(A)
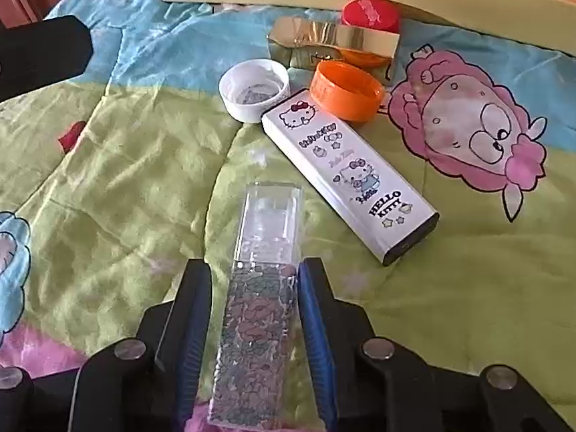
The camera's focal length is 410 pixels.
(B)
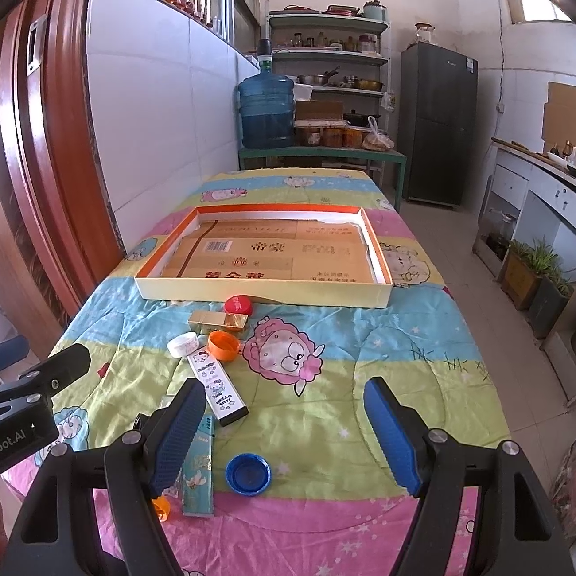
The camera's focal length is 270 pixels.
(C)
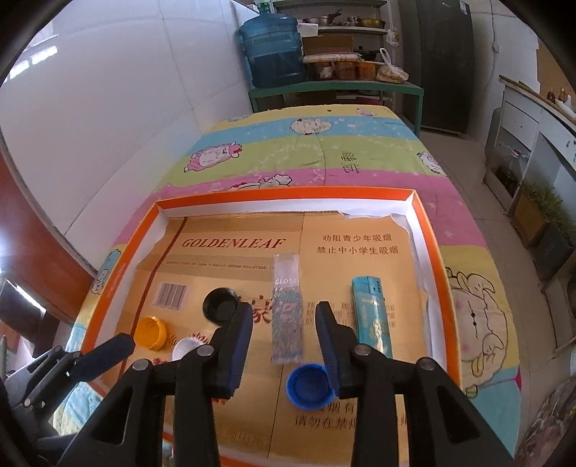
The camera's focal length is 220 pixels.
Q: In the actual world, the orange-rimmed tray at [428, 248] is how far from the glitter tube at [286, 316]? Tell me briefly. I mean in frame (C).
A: My estimate is 12.4cm.
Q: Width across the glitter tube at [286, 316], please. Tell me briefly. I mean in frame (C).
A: 2.1cm or so.
